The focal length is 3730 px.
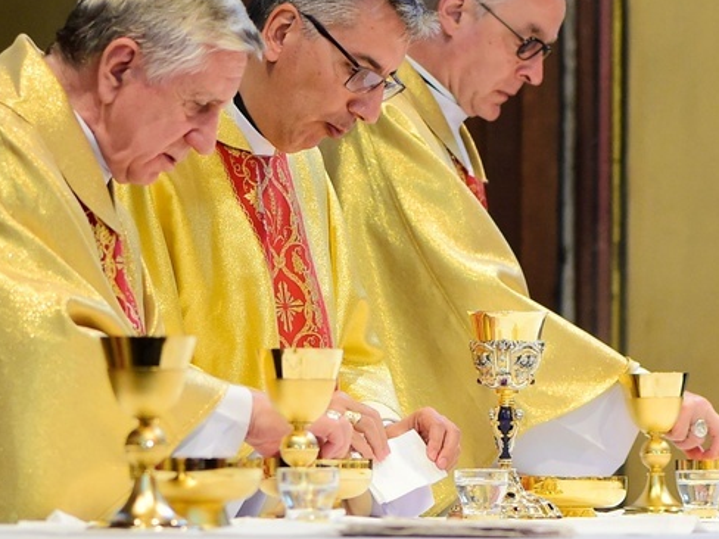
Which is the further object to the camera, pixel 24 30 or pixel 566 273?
pixel 24 30

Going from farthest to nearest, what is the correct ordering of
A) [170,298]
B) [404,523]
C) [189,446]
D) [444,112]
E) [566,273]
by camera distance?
[566,273] → [444,112] → [170,298] → [189,446] → [404,523]

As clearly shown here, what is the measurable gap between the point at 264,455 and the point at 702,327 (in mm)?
5667

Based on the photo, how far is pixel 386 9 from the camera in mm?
6796

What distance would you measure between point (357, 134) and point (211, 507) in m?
3.72

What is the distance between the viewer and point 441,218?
7.73 m

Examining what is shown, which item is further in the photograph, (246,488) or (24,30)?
(24,30)

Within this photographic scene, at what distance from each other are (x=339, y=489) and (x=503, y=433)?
564 millimetres

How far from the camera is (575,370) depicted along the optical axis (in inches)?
288

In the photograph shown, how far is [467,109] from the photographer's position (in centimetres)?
812

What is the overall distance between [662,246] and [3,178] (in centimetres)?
587

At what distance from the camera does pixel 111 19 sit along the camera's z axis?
565 centimetres

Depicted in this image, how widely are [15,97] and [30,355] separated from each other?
849 millimetres

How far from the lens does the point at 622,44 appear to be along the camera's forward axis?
36.4 feet

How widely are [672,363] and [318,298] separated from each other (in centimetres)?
395

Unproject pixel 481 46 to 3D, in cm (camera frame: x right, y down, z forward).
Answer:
(26, -48, 807)

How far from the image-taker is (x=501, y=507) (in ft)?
16.7

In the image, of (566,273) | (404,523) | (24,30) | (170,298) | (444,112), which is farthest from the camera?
(24,30)

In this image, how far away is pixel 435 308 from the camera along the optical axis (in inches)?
301

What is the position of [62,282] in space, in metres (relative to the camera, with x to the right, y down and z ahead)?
(-0.40, 0.02, 5.00)

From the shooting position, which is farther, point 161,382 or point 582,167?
point 582,167

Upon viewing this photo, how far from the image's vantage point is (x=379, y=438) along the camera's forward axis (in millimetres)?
5833

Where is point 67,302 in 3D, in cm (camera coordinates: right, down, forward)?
(-38, 4, 484)
